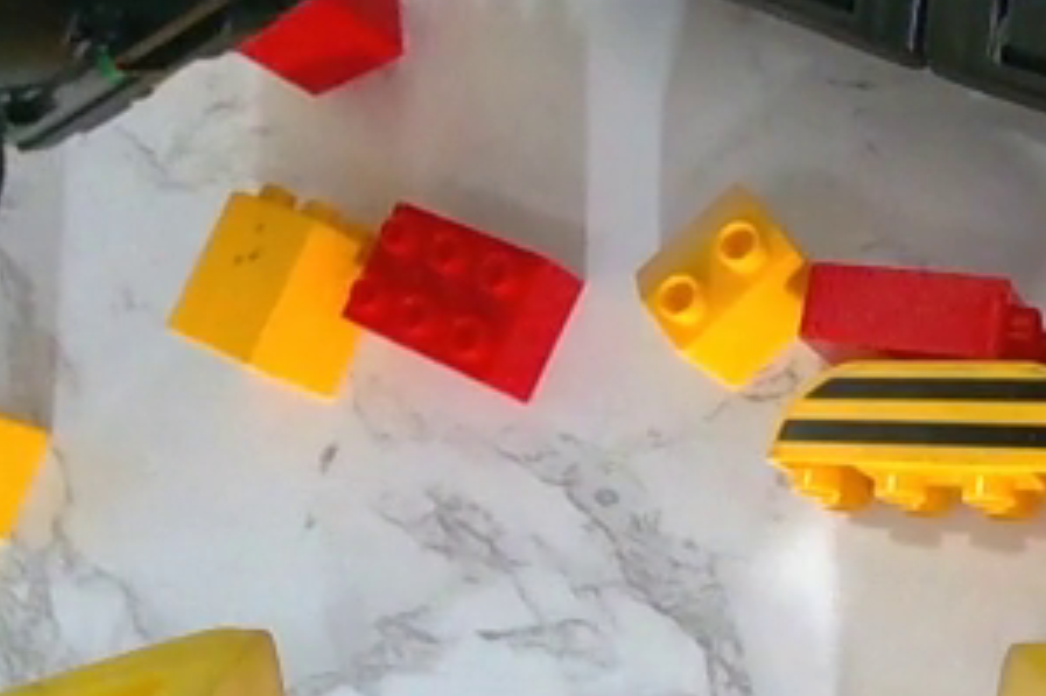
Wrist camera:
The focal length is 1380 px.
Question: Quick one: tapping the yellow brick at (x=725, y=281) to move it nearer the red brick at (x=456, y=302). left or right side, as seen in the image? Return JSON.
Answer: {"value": "right"}

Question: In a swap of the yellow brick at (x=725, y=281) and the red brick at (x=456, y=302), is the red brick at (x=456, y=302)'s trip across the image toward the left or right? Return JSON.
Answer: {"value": "right"}

